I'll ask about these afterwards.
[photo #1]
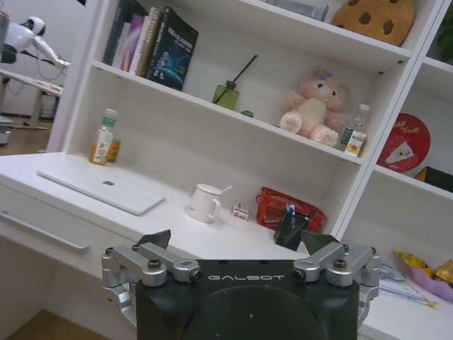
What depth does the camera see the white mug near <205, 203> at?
It's 79.8 cm away.

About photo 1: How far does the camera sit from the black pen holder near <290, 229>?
About 84.2 cm.

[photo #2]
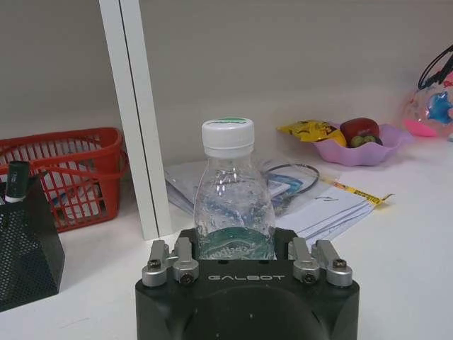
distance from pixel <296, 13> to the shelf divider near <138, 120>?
Looks like 44.9 cm.

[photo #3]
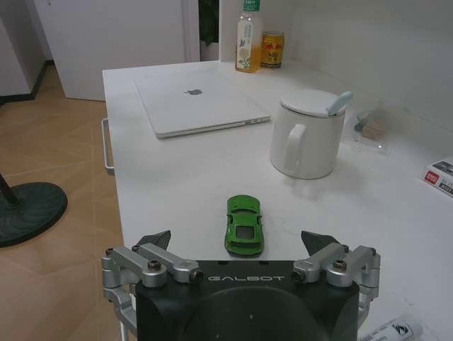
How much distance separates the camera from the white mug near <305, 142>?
Approximately 33.4 cm.

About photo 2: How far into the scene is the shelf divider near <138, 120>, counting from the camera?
Estimated at 30.5 cm.

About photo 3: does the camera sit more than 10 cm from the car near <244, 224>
yes

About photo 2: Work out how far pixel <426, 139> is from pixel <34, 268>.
About 82.7 cm, straight-line.

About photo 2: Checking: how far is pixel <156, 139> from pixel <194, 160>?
Just about 27.1 cm.

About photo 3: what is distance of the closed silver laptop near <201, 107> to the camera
I'd estimate 52.0 cm.

